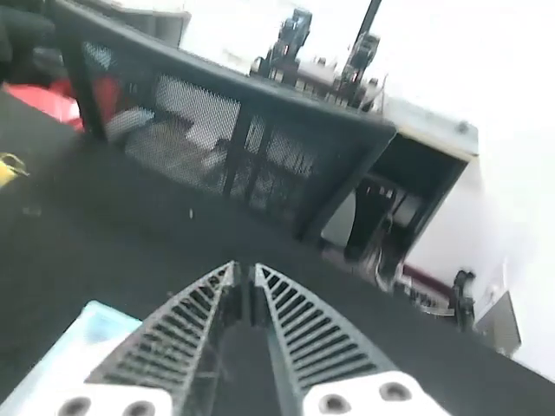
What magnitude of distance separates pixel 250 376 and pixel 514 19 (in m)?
1.575

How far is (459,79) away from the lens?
61.06 inches

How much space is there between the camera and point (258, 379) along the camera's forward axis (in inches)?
13.72

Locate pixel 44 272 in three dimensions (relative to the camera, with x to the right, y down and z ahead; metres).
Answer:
(-0.218, 0.066, 0.378)

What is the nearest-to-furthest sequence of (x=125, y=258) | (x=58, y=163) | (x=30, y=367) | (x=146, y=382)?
(x=146, y=382) → (x=30, y=367) → (x=125, y=258) → (x=58, y=163)

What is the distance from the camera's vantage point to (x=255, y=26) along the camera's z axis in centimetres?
209.7

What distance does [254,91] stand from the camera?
0.495 meters

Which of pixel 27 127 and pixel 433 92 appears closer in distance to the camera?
pixel 27 127

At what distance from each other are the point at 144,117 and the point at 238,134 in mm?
151

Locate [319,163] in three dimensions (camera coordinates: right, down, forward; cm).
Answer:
(6.3, -5.3, 52.5)

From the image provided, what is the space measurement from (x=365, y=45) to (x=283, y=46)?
26.8 centimetres

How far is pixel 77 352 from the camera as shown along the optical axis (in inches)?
12.73

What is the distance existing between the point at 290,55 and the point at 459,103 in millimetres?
732

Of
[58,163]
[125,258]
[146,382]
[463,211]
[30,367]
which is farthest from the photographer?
[463,211]

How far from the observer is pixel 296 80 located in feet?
4.221

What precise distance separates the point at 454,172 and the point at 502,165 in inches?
13.27

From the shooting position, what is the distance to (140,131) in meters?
0.598

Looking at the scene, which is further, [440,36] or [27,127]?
[440,36]

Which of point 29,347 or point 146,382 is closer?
point 146,382

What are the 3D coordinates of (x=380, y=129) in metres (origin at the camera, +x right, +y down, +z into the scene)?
(0.130, -0.089, 0.476)

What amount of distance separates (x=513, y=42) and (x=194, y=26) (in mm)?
1625

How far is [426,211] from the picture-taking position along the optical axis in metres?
1.339

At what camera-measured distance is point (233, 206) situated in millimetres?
561
